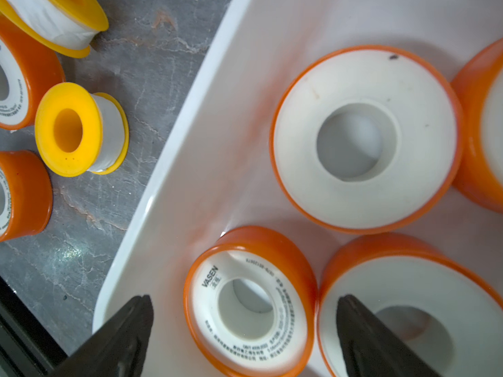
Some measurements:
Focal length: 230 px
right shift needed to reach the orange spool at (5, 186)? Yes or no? No.
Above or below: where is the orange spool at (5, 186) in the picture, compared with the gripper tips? Above.
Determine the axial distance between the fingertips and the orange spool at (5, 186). 9.5 cm.
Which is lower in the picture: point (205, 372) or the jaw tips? Point (205, 372).
